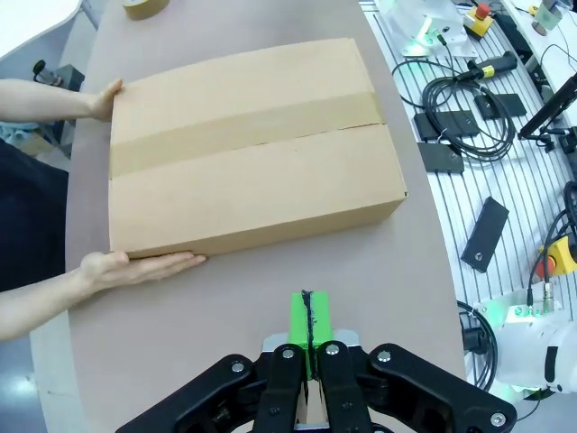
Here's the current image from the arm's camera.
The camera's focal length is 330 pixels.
- the spot at (x=163, y=66) distance from lens (cm): 55
- camera proximity the spot at (x=303, y=89) vs the spot at (x=492, y=231): spot at (x=303, y=89)
- the spot at (x=54, y=25) to the spot at (x=188, y=398) straight line (cm): 107
- the spot at (x=346, y=123) z-depth (cm): 38
